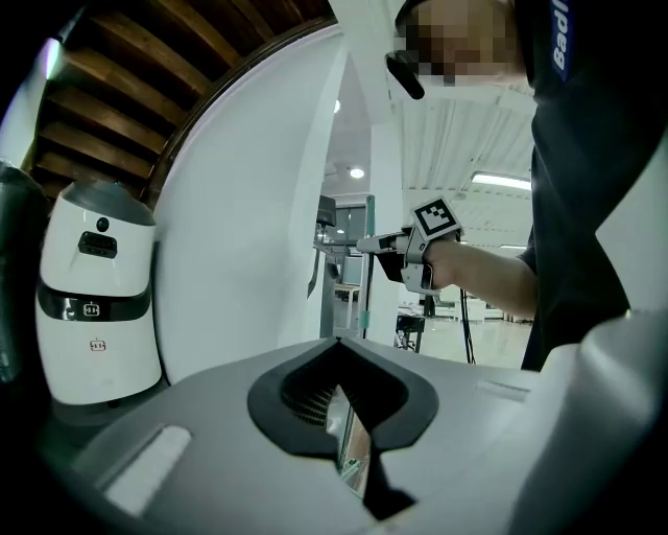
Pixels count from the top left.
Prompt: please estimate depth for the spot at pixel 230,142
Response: 332 mm

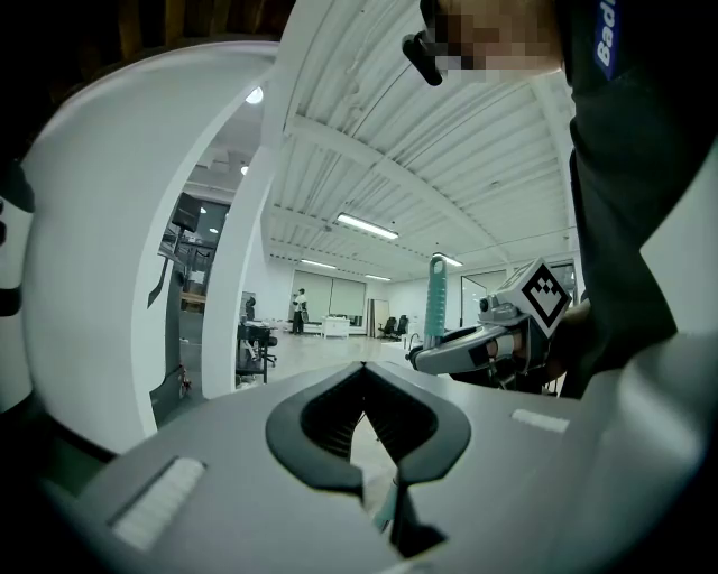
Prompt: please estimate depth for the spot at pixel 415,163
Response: 1758 mm

